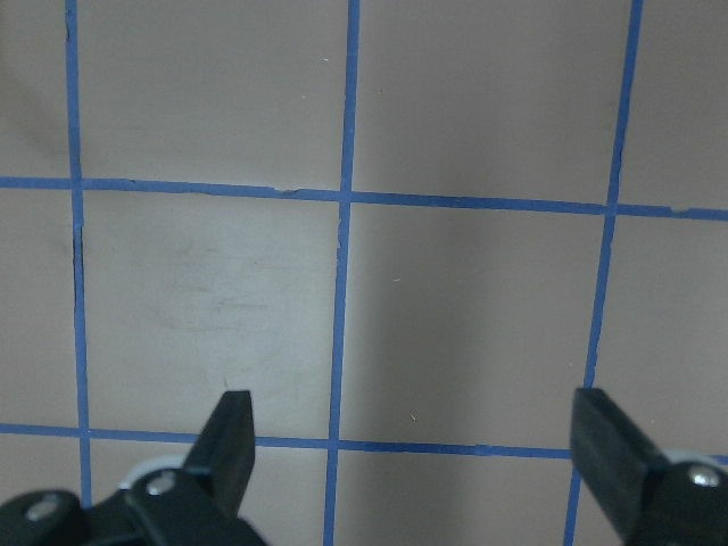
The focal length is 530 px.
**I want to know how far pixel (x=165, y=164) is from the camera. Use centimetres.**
45.9 centimetres.

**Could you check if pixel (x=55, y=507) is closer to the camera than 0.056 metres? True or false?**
False.

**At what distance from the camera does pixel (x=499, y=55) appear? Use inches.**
17.8 inches.

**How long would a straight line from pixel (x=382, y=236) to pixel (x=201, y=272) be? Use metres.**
0.165 metres.

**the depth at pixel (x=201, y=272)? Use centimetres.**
47.3 centimetres.

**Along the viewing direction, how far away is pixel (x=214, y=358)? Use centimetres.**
48.4 centimetres.

